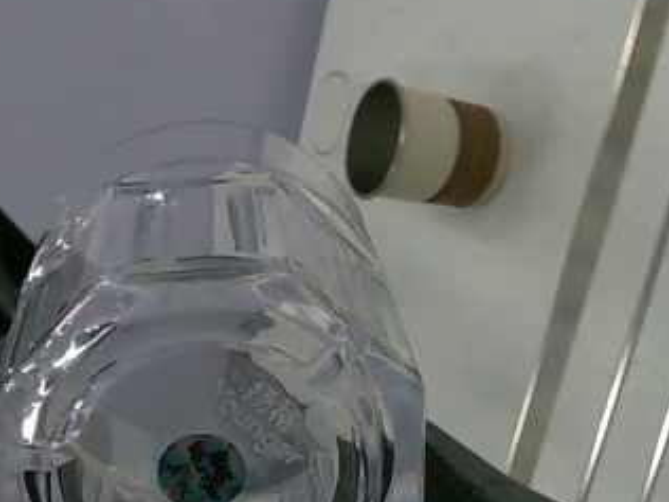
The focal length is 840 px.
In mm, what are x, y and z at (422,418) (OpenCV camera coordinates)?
(11, 22, 111)

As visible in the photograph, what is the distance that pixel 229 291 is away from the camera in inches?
4.03

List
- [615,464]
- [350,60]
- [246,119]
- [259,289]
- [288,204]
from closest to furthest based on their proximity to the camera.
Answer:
1. [259,289]
2. [288,204]
3. [615,464]
4. [350,60]
5. [246,119]

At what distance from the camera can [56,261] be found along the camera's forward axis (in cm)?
12.6

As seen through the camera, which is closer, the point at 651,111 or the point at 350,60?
the point at 651,111

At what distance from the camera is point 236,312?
0.338ft

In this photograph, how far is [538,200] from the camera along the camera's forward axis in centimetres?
51.7

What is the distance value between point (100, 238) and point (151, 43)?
740mm

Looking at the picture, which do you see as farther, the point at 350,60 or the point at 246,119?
the point at 246,119

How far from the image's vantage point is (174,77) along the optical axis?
2.746 feet

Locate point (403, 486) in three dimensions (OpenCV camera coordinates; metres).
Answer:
(0.009, 0.031, 0.112)

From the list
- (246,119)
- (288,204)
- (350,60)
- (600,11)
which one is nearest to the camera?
(288,204)

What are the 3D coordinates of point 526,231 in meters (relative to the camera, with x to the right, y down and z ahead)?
(0.114, -0.011, 0.523)

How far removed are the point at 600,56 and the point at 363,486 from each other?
1.392ft

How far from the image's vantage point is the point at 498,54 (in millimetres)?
570

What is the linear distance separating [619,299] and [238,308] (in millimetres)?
384

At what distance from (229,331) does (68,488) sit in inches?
1.21

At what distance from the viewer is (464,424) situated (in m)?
0.553

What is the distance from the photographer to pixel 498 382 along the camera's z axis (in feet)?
1.732

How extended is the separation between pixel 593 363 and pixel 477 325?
104 mm

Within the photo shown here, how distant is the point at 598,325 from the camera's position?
1.517 feet

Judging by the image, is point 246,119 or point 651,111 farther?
point 246,119
